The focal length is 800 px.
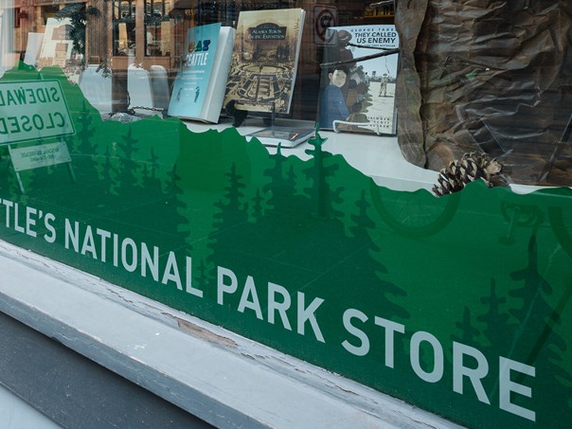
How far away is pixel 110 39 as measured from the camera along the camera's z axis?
218cm

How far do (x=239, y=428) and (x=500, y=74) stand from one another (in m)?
0.80

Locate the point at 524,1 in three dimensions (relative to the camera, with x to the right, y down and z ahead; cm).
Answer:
(38, -34, 132)

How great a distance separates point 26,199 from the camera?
2425 millimetres

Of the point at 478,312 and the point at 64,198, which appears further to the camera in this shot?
the point at 64,198

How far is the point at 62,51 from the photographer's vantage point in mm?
2325

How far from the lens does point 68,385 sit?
2.05 metres

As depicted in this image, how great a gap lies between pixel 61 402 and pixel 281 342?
76 centimetres

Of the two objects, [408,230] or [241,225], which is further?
[241,225]

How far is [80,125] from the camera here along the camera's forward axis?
2210mm

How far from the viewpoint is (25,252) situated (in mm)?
2417

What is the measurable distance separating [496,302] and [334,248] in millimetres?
348

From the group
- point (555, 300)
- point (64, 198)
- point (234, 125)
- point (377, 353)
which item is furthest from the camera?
point (64, 198)

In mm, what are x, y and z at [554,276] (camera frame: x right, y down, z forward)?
(403, 93, 1240)

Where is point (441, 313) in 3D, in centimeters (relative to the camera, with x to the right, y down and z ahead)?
(26, 17, 138)

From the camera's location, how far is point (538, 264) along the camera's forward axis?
125cm

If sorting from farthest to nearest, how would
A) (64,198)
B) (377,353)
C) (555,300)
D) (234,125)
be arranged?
(64,198) → (234,125) → (377,353) → (555,300)

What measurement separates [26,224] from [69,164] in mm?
314

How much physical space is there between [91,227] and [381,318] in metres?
1.00

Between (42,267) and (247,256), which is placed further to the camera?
(42,267)

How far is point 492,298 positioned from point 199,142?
2.68ft

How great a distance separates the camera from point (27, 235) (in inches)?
95.3

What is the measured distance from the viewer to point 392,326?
4.79 feet
